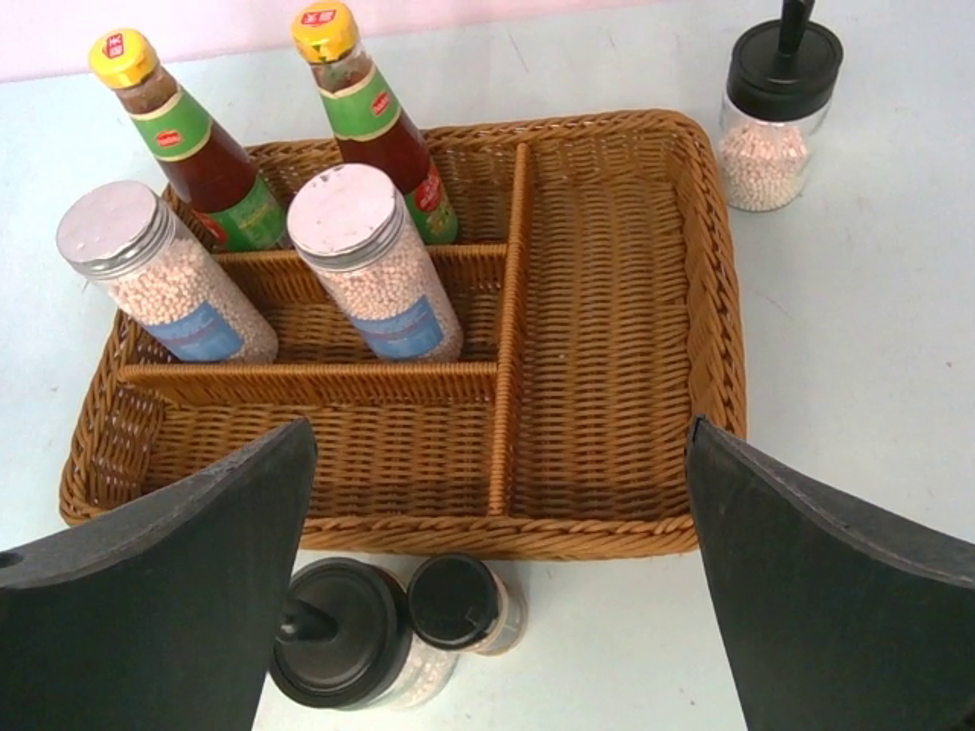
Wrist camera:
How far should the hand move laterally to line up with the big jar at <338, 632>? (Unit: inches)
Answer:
2.7in left.
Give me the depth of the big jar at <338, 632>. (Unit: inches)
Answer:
~11.0in.
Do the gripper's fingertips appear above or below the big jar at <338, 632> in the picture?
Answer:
Above.
